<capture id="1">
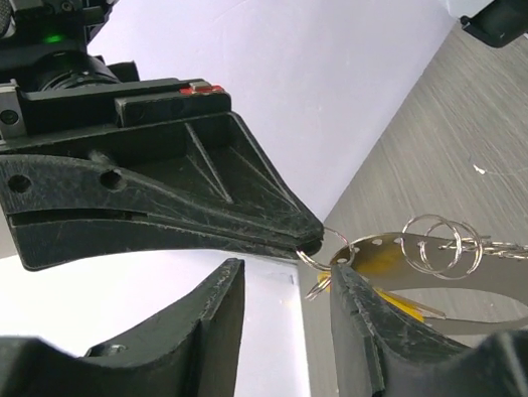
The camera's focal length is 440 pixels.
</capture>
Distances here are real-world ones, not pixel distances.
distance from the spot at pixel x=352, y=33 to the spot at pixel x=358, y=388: 76.6 cm
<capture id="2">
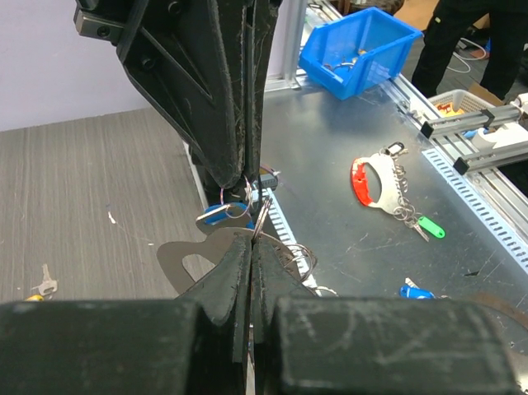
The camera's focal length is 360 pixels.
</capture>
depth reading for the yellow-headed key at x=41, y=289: 50.5 cm
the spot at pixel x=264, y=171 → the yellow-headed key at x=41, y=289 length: 41.1 cm
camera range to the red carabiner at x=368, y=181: 67.9 cm
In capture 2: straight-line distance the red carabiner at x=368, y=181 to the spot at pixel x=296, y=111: 24.1 cm
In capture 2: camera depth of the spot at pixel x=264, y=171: 68.0 cm
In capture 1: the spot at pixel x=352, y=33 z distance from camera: 76.6 cm
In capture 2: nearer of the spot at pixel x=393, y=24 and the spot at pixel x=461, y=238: the spot at pixel x=461, y=238
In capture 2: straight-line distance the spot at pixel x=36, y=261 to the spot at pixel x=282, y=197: 40.9 cm
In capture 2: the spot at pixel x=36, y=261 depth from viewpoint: 53.3 cm
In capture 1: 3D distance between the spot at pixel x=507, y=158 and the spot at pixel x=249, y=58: 47.1 cm
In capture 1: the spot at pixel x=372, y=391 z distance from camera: 7.2 cm
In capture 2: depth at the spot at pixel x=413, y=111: 81.7 cm
